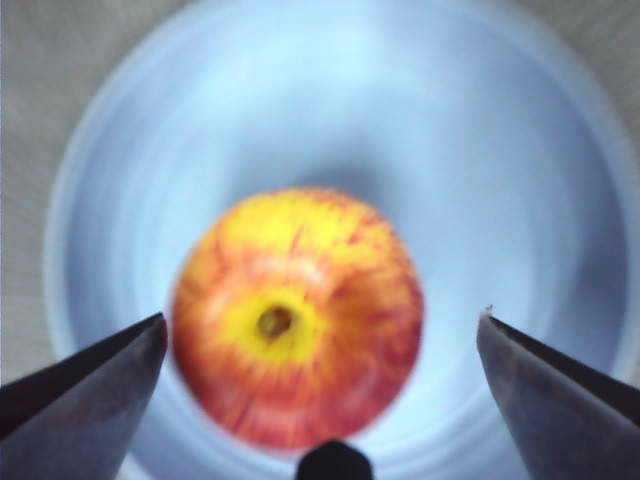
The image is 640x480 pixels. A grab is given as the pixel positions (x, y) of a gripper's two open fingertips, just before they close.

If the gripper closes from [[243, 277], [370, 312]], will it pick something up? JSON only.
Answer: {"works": false, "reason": "too_narrow"}

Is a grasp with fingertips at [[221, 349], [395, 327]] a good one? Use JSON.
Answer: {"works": false, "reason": "too_narrow"}

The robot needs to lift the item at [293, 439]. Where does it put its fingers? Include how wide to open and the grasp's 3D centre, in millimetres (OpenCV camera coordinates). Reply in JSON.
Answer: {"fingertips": [[170, 248], [441, 352]], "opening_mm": 89, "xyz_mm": [-7, 19, 139]}

